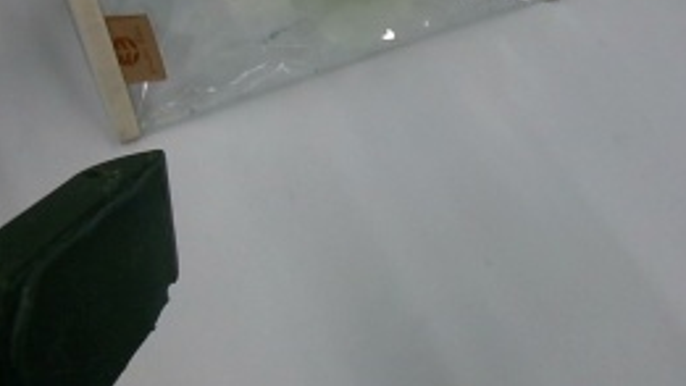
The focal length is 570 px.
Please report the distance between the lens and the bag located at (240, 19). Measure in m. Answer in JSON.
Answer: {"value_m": 0.310}
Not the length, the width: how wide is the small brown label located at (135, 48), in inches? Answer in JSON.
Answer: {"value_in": 0.7}
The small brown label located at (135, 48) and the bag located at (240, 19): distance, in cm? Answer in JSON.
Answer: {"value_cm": 7.8}
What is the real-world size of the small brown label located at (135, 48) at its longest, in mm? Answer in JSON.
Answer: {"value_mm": 30}
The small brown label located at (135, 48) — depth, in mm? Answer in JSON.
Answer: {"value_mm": 241}
